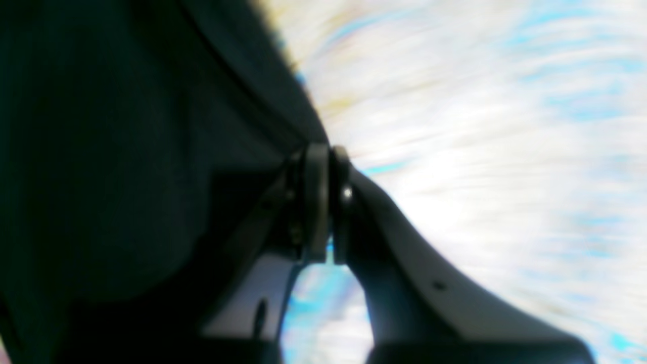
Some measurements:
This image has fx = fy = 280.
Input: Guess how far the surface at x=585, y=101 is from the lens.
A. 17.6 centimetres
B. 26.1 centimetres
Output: A.
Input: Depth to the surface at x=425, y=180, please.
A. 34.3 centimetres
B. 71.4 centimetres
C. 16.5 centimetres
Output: C.
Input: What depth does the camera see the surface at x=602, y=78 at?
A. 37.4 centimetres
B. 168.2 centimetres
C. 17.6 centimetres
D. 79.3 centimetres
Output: C.
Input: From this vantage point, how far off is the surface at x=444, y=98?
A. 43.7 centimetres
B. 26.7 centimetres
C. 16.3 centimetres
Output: C.
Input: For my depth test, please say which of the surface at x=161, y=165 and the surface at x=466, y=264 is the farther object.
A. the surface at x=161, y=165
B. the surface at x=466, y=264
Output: B.
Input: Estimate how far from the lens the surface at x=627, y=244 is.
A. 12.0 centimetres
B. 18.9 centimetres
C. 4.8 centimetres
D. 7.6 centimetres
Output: B.
